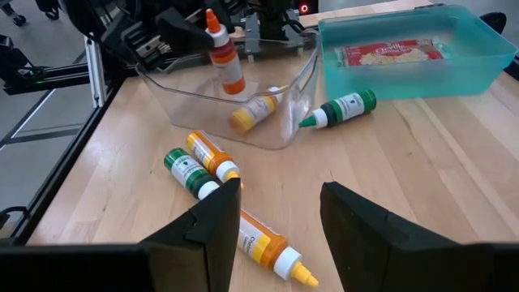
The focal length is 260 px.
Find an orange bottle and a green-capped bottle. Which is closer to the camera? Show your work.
Orange bottle: at (224, 55), depth: about 32.4 cm
Green-capped bottle: at (355, 104), depth: about 37.8 cm
Comparison: 32.4 < 37.8
Closer to the camera: orange bottle
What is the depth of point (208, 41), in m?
0.307
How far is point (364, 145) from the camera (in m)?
0.361
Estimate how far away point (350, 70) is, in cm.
38.2
